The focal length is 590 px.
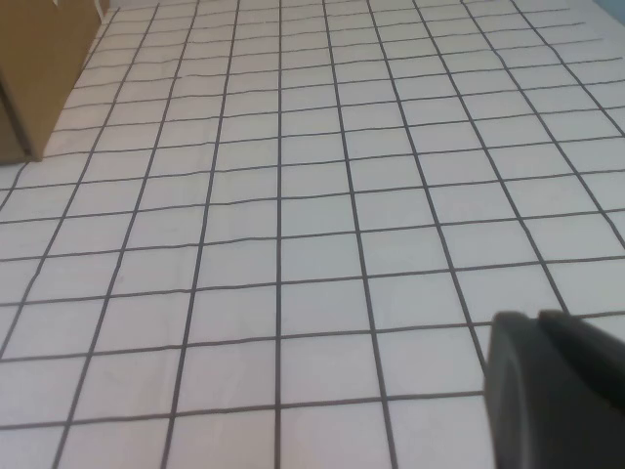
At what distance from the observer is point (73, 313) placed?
32.7 cm

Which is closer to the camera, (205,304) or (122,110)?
(205,304)

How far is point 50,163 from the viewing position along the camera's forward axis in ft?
1.478

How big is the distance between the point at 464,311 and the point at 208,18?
1.603ft

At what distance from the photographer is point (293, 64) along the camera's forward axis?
0.548 meters

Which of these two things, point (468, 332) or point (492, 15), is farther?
point (492, 15)

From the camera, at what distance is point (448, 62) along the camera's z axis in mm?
524

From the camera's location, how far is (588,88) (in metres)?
0.468

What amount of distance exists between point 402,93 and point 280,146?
4.72 inches

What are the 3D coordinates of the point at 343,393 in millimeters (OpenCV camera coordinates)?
(18, 70, 273)

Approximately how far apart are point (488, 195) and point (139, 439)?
0.249 meters

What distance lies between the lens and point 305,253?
348 mm

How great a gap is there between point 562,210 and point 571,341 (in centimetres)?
28.3

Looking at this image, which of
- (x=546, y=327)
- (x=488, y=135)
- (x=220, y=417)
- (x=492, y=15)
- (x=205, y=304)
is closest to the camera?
(x=546, y=327)

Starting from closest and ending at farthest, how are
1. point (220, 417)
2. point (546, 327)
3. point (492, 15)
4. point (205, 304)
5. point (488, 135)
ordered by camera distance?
point (546, 327), point (220, 417), point (205, 304), point (488, 135), point (492, 15)

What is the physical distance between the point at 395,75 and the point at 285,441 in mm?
354

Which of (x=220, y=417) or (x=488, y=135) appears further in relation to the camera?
(x=488, y=135)

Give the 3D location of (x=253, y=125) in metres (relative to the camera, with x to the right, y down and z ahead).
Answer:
(-0.041, -0.092, 0.470)

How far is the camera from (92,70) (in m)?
0.576

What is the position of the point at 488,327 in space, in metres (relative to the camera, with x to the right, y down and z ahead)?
(0.092, 0.043, 0.296)

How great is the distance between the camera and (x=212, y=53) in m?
0.584

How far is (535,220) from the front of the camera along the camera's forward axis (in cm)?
35.5
